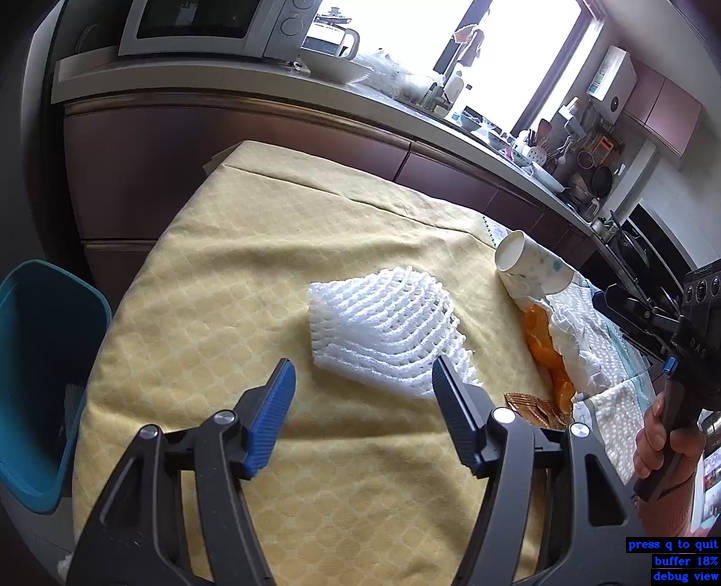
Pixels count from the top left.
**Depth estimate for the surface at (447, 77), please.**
826mm

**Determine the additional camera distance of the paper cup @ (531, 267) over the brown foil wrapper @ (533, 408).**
84mm

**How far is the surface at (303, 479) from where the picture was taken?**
101mm

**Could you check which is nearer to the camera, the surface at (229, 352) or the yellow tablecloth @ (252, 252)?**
the surface at (229, 352)

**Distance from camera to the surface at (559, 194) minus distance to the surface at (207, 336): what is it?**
1031mm

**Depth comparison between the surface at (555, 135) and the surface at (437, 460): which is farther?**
the surface at (555, 135)

